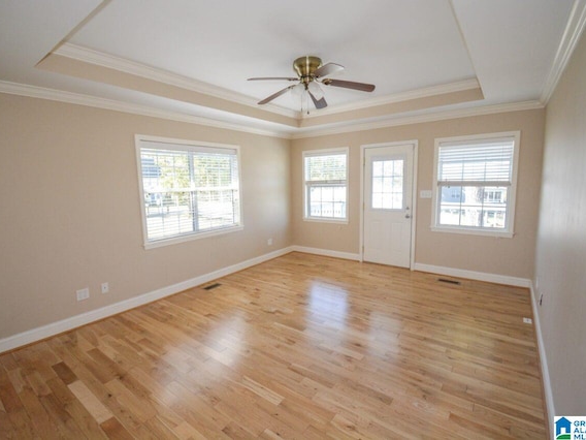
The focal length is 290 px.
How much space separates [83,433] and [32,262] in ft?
6.09

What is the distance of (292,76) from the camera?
3.40 m

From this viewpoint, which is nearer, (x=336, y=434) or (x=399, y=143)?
(x=336, y=434)

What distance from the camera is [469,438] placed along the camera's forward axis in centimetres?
179

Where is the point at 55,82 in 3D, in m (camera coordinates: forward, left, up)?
(2.62, 2.21, 1.28)

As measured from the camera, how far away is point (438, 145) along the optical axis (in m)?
4.51

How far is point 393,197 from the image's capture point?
16.6 feet

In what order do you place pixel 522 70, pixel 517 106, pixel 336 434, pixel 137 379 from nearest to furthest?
pixel 336 434 < pixel 137 379 < pixel 522 70 < pixel 517 106

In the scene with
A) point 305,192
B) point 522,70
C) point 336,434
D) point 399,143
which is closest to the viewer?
point 336,434

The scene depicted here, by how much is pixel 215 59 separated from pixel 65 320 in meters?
3.17

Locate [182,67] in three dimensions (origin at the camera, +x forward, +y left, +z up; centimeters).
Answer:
(302, 117, 161)

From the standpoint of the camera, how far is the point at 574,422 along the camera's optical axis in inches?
51.3

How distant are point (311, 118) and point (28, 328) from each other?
475cm

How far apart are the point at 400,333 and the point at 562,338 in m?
1.38

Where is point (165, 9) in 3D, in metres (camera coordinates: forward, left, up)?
(2.03, 0.91, 1.49)

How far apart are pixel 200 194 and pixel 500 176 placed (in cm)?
435

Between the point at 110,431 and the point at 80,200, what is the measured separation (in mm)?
2320

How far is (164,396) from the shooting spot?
214cm

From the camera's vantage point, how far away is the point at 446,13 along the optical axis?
2.18 metres

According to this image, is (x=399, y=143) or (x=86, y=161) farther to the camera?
(x=399, y=143)

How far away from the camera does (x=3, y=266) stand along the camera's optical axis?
105 inches

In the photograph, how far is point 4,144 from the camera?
8.53 ft

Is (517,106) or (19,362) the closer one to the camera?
(19,362)
